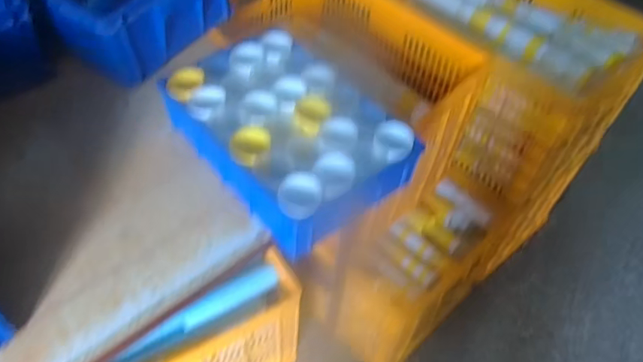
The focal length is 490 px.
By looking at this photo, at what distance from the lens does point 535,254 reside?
63.68 inches

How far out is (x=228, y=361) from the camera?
3.778 feet

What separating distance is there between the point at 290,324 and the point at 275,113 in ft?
2.077

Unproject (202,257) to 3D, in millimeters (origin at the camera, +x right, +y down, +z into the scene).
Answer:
(-181, 116, 737)

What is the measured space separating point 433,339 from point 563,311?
0.436 meters

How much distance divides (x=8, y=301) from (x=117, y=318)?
14.6 centimetres

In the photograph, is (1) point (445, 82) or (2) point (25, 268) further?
(1) point (445, 82)

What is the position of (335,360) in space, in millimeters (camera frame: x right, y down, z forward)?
(38, 488, 1317)

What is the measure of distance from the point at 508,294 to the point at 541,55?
752mm

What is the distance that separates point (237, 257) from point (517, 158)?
78.6 centimetres

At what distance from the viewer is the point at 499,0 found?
1.377m

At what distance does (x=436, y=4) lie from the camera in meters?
1.317

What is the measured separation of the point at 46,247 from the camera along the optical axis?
0.735 meters

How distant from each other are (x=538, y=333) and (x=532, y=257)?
0.260 meters

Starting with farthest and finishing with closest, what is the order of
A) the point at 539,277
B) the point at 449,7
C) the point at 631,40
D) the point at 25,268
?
the point at 539,277, the point at 449,7, the point at 631,40, the point at 25,268

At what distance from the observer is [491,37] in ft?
4.150

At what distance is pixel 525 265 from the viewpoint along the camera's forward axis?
5.233 feet

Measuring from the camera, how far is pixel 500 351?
1412mm

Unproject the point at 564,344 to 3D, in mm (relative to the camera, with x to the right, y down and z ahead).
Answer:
(721, 485, 1441)

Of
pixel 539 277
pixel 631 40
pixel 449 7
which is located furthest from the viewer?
pixel 539 277

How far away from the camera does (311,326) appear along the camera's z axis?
135.7 centimetres

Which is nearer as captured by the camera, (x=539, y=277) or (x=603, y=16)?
(x=603, y=16)

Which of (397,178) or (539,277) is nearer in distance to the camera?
(397,178)
